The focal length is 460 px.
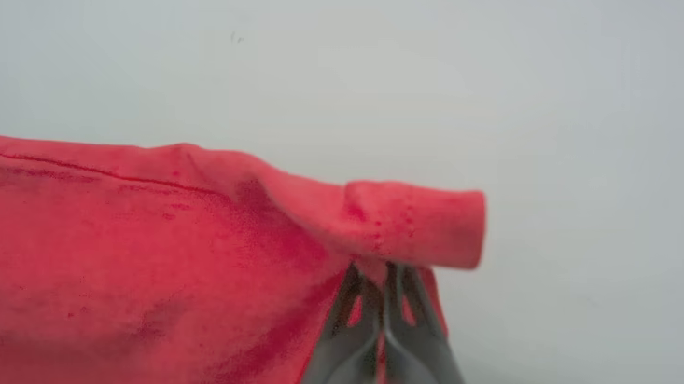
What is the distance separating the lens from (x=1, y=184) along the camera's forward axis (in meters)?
0.181

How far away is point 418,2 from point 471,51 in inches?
3.14

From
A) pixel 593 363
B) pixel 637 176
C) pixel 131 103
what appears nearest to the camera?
pixel 637 176

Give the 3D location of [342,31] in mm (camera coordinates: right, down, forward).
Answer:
(1, -190, 565)

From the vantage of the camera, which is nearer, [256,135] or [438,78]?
[438,78]

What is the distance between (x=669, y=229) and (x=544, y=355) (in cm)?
23.9

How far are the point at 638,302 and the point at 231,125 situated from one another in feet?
1.949

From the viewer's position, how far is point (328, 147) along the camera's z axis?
2.053 ft

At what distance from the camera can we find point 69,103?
0.791 meters

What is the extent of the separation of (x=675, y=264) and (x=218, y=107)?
24.66 inches

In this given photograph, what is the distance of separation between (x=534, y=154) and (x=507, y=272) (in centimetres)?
16.4

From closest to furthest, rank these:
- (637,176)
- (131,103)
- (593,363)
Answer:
(637,176) → (593,363) → (131,103)

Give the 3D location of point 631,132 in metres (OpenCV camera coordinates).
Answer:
(0.312, -0.065, 0.475)

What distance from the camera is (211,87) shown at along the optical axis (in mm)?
666

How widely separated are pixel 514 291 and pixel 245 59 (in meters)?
0.473

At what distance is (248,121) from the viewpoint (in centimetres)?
66.1

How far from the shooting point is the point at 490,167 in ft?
1.795

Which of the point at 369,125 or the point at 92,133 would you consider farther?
the point at 92,133

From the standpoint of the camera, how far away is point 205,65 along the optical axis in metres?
0.657

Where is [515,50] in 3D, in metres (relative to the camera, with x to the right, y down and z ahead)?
(0.188, -0.153, 0.496)

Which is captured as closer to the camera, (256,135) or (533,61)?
(533,61)

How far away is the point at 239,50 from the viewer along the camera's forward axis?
628mm

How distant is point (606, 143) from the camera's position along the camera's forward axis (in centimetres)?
48.8
